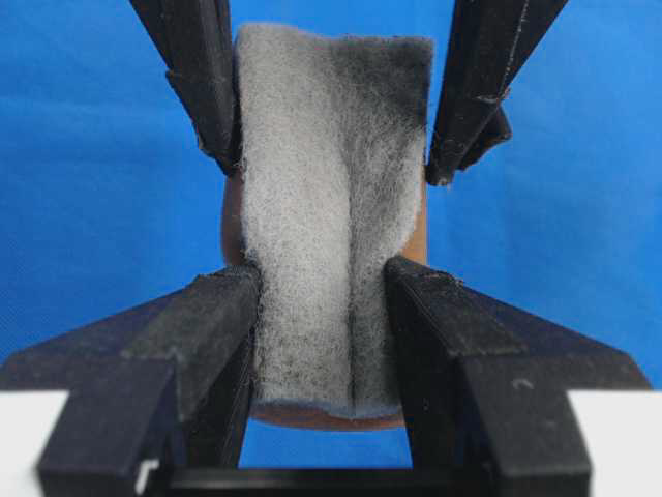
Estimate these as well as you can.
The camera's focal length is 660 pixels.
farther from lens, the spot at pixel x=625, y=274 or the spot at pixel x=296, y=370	spot at pixel x=625, y=274
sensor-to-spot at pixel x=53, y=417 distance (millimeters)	71
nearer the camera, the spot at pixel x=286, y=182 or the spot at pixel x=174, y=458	spot at pixel x=174, y=458
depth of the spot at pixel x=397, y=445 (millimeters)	257
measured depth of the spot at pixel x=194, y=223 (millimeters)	276
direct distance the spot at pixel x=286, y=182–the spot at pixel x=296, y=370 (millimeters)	40
